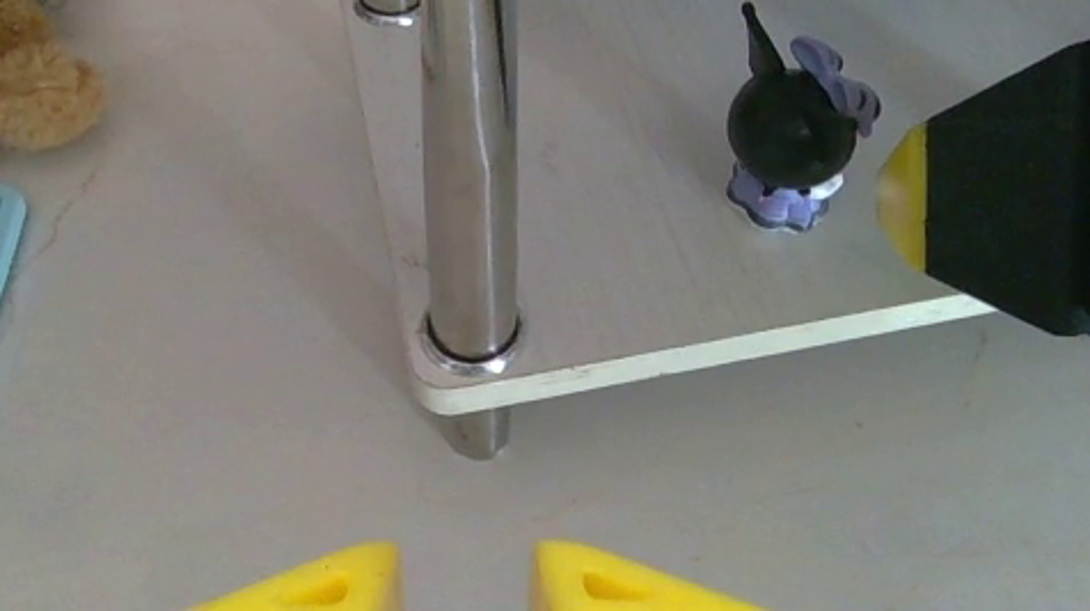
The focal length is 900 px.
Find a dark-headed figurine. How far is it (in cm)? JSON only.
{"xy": [798, 117], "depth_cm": 24.6}
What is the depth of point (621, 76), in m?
0.331
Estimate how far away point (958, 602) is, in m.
0.275
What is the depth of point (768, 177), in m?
0.256
